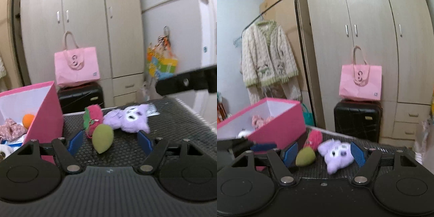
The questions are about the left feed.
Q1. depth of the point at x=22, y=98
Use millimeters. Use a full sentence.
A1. The distance from the camera to the point at x=22, y=98 is 268 mm.

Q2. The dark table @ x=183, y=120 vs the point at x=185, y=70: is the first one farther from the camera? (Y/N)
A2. N

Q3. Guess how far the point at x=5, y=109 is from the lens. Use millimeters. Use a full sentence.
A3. The z-distance from the camera to the point at x=5, y=109 is 269 mm.

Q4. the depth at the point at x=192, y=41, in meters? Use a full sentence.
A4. Along the camera's viewing axis, the point at x=192, y=41 is 0.522 m out.

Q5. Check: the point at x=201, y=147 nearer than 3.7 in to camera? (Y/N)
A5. N

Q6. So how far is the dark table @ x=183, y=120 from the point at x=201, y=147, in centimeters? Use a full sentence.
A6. The actual distance between the dark table @ x=183, y=120 and the point at x=201, y=147 is close to 9.9 cm.

